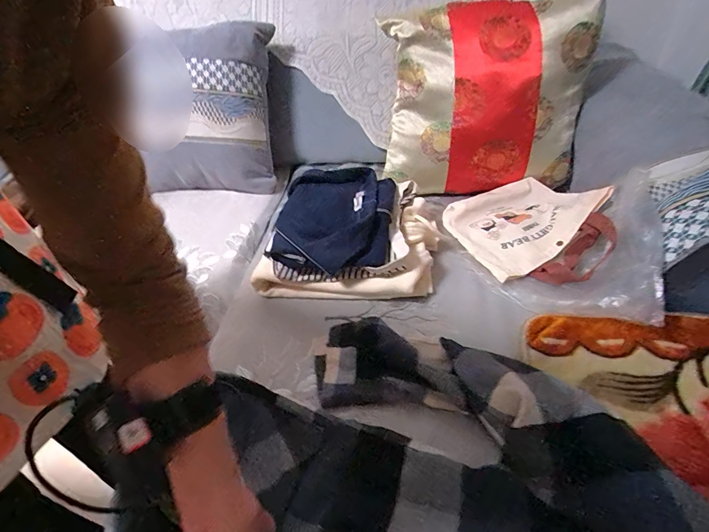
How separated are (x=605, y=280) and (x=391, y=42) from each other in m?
0.658

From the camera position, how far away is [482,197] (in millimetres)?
831

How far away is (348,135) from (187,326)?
80.1 cm

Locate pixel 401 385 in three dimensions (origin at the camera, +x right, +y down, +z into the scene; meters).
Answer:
(0.063, 0.163, 0.509)

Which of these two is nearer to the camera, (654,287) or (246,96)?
(654,287)

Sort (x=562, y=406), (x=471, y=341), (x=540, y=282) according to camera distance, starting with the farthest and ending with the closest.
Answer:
(x=540, y=282) > (x=471, y=341) > (x=562, y=406)

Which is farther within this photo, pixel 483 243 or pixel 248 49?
pixel 248 49

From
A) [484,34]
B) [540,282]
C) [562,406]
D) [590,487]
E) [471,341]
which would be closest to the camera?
[590,487]

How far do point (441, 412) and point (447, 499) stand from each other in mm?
99

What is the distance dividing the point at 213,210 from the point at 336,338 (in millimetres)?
558

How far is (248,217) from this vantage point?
969mm

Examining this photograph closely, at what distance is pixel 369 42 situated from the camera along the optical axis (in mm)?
894

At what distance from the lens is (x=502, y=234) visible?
0.730 meters

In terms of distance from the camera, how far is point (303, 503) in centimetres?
41.9

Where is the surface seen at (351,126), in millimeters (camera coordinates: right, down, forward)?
(-9, -371, 993)

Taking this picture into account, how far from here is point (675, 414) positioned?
45.8cm

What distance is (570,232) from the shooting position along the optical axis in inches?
26.73

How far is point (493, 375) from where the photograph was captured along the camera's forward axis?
453 mm

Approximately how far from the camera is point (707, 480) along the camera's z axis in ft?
1.289

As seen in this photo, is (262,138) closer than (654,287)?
No

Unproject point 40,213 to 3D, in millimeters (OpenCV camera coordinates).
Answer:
(-233, -39, 277)

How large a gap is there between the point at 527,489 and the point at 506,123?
2.252 feet

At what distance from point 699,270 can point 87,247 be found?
2.468ft
